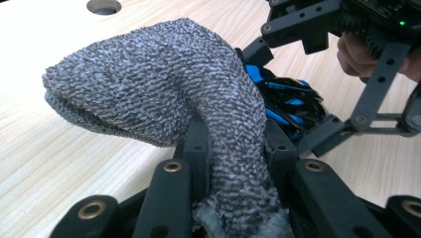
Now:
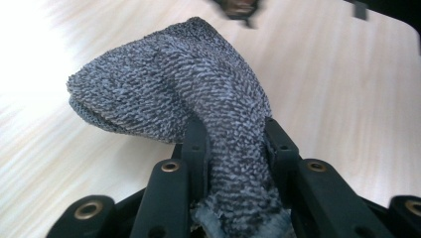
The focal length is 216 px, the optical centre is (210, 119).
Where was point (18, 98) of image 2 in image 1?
hidden
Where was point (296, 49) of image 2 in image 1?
[331, 92]
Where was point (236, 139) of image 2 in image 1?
moved
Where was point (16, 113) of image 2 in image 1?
hidden
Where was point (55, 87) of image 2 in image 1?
hidden
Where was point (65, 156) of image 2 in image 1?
[154, 156]
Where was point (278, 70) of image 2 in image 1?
hidden
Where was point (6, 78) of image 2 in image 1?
hidden
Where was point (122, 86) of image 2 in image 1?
moved
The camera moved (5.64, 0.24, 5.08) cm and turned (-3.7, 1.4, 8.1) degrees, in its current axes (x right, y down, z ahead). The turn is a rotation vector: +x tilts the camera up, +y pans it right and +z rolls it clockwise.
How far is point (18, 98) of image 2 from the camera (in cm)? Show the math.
In image 1: hidden, so can't triangulate
Depth ~ 18.6 cm
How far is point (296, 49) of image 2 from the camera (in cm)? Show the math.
In image 1: (331, 92)
Lens distortion: small
Without the rotation = (331, 92) rotated by (3.7, -1.4, -8.1) degrees = (320, 62)
Parallax in x = 320 - 296 = 24 px
Pixels from centre = 320 - 210 = 110 px
Depth = (focal length * move right - pixels from centre * move ahead) / parallax = (216 * 5.64 - 110 * 5.08) / 24 = (1218.24 - 558.8) / 24 = 659.44 / 24 = 27.5 cm
